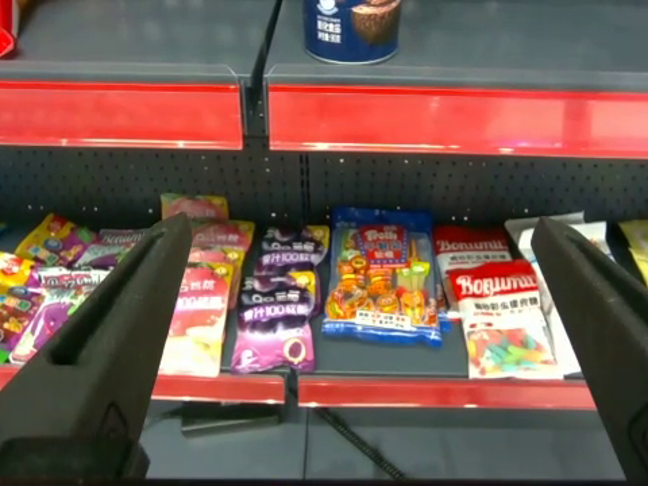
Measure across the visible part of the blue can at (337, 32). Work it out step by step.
Physical size ≈ 5.9 cm
Edges: (305, 32), (397, 32)
Apparent size = 397 - 305 = 92 px
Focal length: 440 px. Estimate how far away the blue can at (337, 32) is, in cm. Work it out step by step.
Distance from the camera = focal length * physical size / apparent size = 440 * 5.9 / 92 = 28.2 cm
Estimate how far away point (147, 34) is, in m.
0.32
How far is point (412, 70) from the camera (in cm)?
27.4
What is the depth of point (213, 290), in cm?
59.5
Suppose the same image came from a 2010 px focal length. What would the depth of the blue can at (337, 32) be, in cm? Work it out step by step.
Distance from the camera = focal length * physical size / apparent size = 2010 * 5.9 / 92 = 128.9 cm
